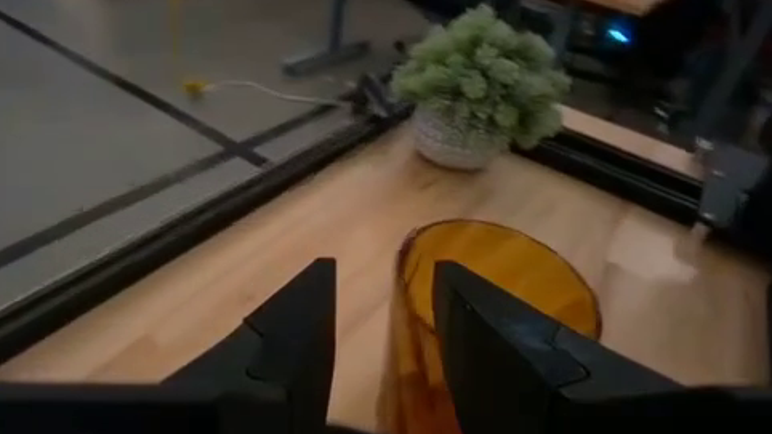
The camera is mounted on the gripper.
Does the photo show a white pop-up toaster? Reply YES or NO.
NO
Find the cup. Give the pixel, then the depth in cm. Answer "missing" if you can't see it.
(x=532, y=276), 24.1 centimetres
